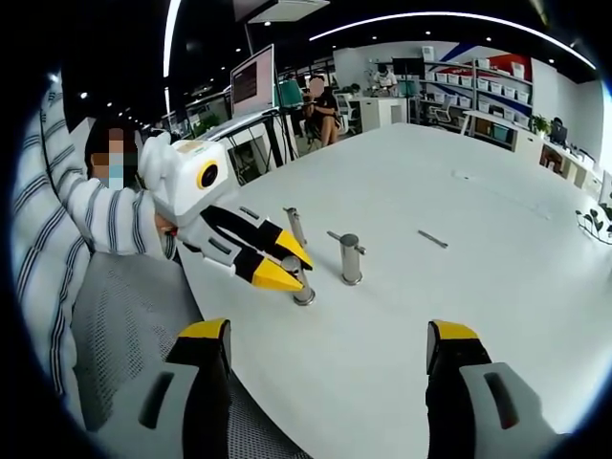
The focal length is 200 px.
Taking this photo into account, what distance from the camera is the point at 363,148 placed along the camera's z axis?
62.5cm

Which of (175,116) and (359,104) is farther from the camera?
(175,116)

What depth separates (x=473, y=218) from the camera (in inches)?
11.41

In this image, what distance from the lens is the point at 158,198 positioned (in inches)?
5.47

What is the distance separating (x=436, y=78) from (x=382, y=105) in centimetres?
234.9

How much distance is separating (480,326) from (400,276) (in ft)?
0.406

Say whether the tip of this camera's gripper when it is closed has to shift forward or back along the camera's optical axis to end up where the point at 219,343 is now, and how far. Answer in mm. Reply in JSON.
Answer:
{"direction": "back", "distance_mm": 49}

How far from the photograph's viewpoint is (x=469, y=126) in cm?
309.1

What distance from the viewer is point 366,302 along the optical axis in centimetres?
21.8

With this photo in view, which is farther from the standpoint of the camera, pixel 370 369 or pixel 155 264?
pixel 155 264

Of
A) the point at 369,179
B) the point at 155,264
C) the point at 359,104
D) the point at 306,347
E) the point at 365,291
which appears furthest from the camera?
the point at 359,104

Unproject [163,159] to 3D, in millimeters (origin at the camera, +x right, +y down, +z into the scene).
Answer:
(-125, -61, 120)

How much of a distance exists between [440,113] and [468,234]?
14.617ft

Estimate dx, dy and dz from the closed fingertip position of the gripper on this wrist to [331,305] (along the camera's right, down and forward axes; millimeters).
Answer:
(10, 19, 98)

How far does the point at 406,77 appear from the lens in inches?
108.53

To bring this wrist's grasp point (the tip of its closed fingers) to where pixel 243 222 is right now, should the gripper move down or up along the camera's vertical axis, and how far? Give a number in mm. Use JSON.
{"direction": "up", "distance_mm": 75}

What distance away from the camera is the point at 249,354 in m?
0.187

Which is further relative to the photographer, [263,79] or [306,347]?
[263,79]

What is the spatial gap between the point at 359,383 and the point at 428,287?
138 millimetres

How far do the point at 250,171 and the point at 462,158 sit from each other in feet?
8.396

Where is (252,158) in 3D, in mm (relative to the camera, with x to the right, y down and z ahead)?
(-875, -1017, 2458)

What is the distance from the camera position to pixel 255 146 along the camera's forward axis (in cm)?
220.4

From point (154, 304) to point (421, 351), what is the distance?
0.332 m

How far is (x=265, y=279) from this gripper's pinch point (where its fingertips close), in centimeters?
7.5

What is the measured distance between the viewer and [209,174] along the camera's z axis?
154 millimetres

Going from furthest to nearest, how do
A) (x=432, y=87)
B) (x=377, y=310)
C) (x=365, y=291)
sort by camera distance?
(x=432, y=87)
(x=365, y=291)
(x=377, y=310)

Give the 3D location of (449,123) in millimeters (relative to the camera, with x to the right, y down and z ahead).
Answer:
(2808, -2393, 3220)
